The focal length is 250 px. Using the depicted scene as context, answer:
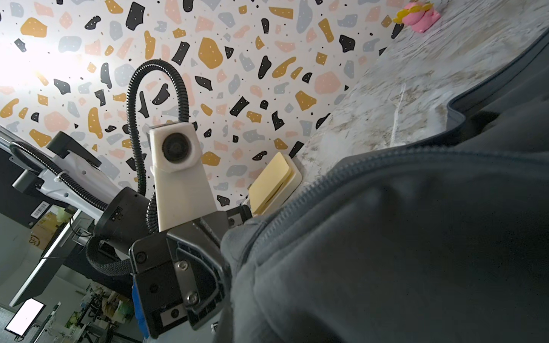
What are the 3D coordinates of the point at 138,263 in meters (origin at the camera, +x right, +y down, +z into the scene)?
(-0.095, 0.060, 0.167)

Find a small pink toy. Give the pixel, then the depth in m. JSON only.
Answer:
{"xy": [417, 17], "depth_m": 0.467}

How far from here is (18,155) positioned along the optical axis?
0.281 meters

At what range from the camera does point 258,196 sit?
58.2 centimetres

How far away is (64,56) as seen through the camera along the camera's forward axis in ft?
1.814

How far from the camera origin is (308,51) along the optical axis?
2.036 ft

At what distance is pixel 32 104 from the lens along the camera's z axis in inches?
22.65

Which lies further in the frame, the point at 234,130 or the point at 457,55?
the point at 234,130

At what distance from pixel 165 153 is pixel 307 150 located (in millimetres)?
440

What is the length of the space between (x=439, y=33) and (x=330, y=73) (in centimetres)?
23.5

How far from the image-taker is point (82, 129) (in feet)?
2.019

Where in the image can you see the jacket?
[436,259]

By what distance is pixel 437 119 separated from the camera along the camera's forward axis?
344 mm

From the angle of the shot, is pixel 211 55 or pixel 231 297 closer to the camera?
pixel 231 297

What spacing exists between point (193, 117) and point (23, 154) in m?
0.392

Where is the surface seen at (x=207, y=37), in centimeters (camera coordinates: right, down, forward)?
(-16.2, -29.8, 58.4)

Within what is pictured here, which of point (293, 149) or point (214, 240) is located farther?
point (293, 149)

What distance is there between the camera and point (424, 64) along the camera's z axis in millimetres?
433

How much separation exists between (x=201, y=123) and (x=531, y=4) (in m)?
0.588
